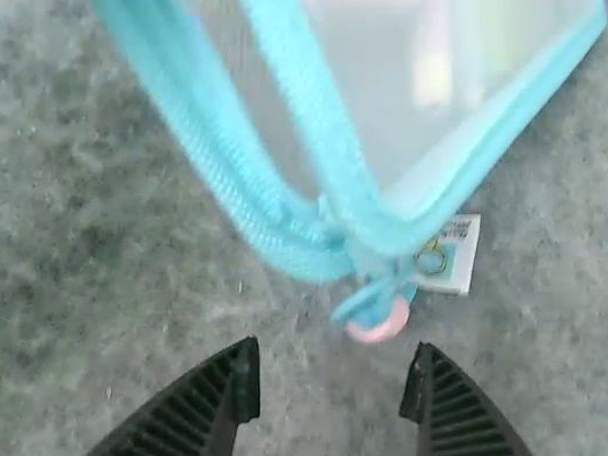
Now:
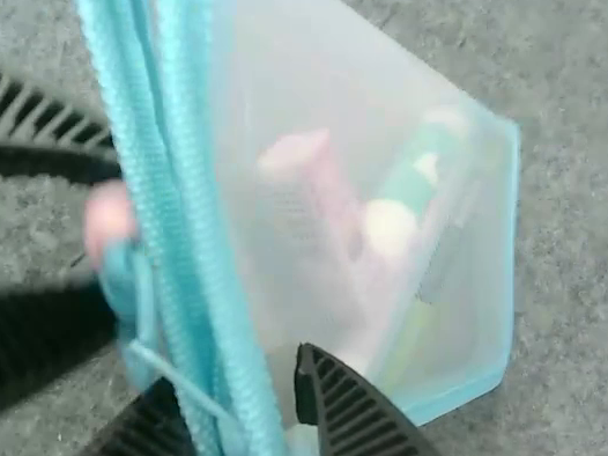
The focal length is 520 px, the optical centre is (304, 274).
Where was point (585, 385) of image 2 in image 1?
out of view
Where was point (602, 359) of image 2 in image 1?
out of view
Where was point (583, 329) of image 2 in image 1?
out of view
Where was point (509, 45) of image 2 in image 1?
out of view
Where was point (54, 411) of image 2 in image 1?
[103, 361]
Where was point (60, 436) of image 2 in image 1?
[111, 390]
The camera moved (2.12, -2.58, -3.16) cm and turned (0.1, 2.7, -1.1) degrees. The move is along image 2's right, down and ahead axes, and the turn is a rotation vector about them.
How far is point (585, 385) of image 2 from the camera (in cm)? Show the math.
In image 1: out of view, so can't triangulate
Depth by eye ≈ 26.0 cm
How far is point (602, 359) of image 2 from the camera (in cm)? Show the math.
In image 1: out of view, so can't triangulate
Depth by eye ≈ 26.4 cm
